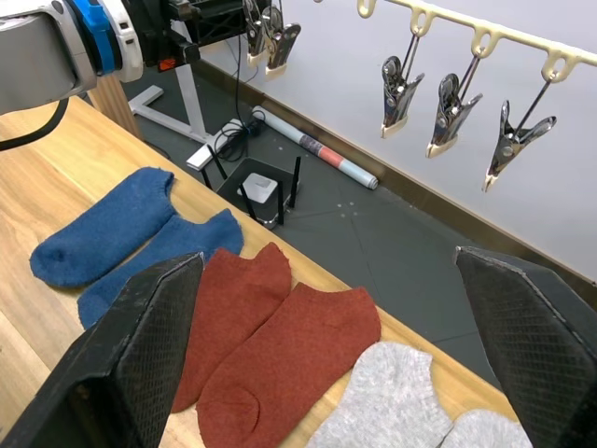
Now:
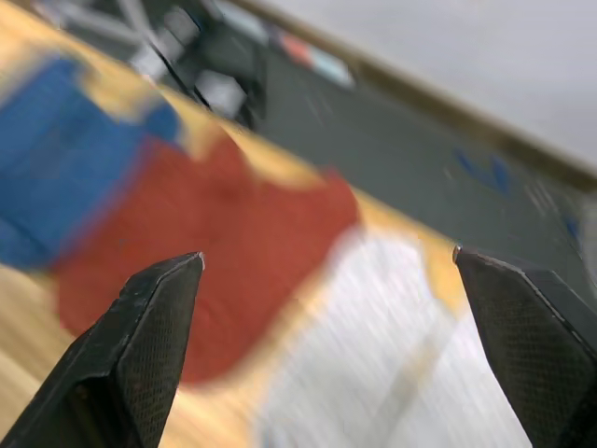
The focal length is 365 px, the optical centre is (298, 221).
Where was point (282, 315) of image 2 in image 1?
[316, 409]
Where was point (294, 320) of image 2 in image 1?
[326, 416]
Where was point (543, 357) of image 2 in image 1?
on the gripper
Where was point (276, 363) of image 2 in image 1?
out of view
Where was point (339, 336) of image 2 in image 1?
[362, 435]
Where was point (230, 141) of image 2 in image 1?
[286, 257]
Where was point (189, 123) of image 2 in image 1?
[255, 240]
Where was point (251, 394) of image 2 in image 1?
out of view
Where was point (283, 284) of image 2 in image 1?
[319, 383]
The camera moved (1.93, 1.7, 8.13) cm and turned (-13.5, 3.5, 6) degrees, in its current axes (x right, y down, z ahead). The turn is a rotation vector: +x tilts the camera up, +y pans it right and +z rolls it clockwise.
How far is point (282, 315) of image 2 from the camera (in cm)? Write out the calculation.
Match in image 1: (316, 409)
Lens distortion: small
With the camera's turn undone = (316, 409) rotated by (13.5, -3.5, -6) degrees = (307, 309)
Shift in x = 307 − 282 = 25 px
Pixels from centre = 307 − 298 = 9 px
Depth = (focal length × move right − pixels from centre × move ahead) ÷ shift = (365 × 1.93 − 9 × 8.13) ÷ 25 = (704.45 − 73.17) ÷ 25 = 631.28 ÷ 25 = 25.3 cm
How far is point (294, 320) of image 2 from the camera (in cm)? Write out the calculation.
Match in image 1: (326, 416)
Lens distortion: small
With the camera's turn undone = (326, 416) rotated by (13.5, -3.5, -6) degrees = (316, 313)
Shift in x = 316 − 294 = 22 px
Pixels from centre = 316 − 298 = 18 px
Depth = (focal length × move right − pixels from centre × move ahead) ÷ shift = (365 × 1.93 − 18 × 8.13) ÷ 22 = (704.45 − 146.34) ÷ 22 = 558.11 ÷ 22 = 25.4 cm
